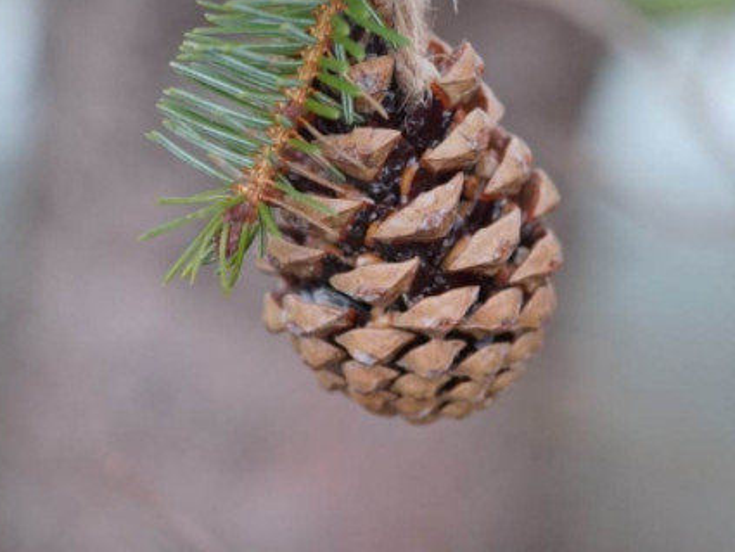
> how far between the brown pine cone at <417, 246> and the brown stem at <305, 75>
Answer in cm.
4.7
> what is distance of pixel <504, 319> to the camera
Answer in cm.
33.8
> Estimate depth: the brown stem at <305, 75>. Answer in cm.
30.4
> Estimate the distance that separates pixel <322, 128> and pixel <478, 175>. Answer in cm.
3.7
> camera to pixel <322, 128> distance pls
Answer in cm.
32.1
> So how far is pixel <504, 319> from pixel <429, 301> (cm)?
1.7
> What's the z-distance of the brown pine cone at <417, 246> from the camera (cm)?
33.1
> What depth does the camera see pixel <429, 301> at (cm)?
33.0
